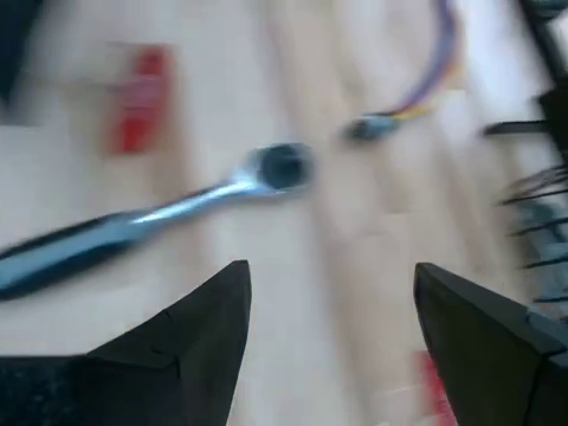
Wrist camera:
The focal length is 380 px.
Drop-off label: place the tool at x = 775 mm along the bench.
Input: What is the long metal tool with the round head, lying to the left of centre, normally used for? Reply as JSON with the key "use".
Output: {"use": "tightening and loosening nuts and bolts"}
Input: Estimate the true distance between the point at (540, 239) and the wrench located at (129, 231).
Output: About 32.7 cm, straight-line.
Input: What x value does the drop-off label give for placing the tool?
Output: The label gives an x value of 775 mm.
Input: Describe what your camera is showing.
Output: A blurry view past two dark gripper fingers shows a shiny ratchet-style wrench, a red object and some coloured wires on a pale, wood-like surface.
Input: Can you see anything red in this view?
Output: Yes, there is.
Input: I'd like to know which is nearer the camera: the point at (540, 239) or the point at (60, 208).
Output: Looks like the point at (60, 208).
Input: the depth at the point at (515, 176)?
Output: It's about 35.3 cm away.
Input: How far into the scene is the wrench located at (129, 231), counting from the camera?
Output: 20.5 cm or so.
